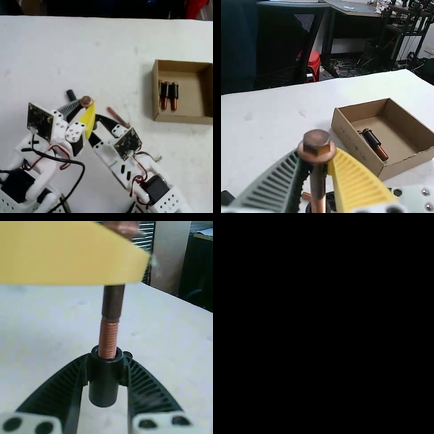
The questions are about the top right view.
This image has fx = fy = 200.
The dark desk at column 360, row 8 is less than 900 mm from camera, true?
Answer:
Nope
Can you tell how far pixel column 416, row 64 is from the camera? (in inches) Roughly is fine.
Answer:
Approximately 97 in
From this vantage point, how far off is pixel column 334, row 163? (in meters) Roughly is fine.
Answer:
Approximately 0.11 m
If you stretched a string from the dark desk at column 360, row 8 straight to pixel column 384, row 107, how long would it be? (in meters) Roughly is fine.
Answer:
Approximately 1.93 m
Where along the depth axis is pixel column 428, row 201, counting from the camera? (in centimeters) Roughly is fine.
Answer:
Approximately 13 cm
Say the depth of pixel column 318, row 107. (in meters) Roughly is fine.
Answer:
Approximately 0.48 m
